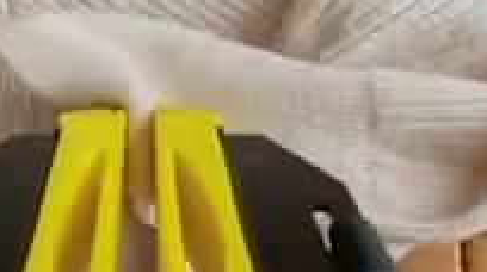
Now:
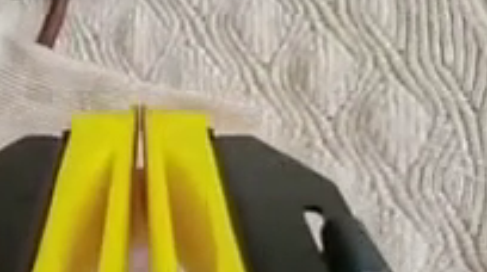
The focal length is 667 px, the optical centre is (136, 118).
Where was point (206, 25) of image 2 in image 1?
out of view
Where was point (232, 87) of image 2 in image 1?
out of view
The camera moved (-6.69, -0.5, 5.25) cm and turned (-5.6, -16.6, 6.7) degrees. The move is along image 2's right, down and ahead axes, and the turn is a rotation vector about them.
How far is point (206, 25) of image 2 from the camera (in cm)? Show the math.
In image 1: out of view, so can't triangulate
Depth ≈ 19.5 cm
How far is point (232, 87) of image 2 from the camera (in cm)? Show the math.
In image 1: out of view, so can't triangulate
Depth ≈ 18.7 cm
